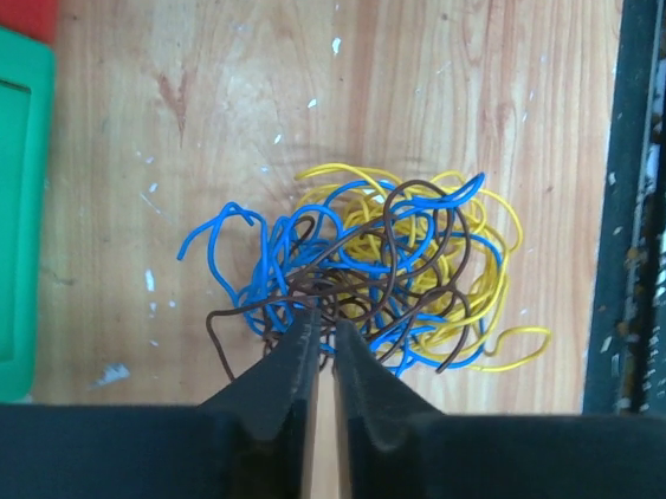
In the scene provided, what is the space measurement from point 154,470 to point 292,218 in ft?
0.54

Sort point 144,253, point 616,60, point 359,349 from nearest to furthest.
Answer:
point 359,349 → point 144,253 → point 616,60

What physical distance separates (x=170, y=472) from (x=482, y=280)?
0.20 metres

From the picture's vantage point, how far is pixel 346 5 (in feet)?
0.71

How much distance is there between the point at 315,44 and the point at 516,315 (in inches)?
6.12

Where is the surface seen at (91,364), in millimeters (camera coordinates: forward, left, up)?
(208, 100, -48)

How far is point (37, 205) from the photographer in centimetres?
17.2

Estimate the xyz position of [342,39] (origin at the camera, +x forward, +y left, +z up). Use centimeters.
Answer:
(21.8, -0.4, 8.9)

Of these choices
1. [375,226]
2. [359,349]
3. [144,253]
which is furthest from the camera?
[144,253]

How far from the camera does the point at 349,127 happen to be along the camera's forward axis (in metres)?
0.22

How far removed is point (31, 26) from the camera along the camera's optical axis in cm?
16.1

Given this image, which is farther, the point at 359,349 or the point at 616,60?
the point at 616,60

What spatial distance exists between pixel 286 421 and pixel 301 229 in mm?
148

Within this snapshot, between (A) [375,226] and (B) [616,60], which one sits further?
(B) [616,60]

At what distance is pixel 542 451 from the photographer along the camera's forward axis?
0.03 meters

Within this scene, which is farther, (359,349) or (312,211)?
(312,211)

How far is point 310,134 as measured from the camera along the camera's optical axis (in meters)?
0.22

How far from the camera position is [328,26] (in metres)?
0.22

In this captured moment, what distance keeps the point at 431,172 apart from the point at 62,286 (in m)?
0.16

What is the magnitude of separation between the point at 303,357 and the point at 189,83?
0.14m

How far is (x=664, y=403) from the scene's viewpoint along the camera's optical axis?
272mm

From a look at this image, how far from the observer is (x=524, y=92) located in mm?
237

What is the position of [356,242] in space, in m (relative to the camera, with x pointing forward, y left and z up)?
(0.195, -0.009, 0.002)
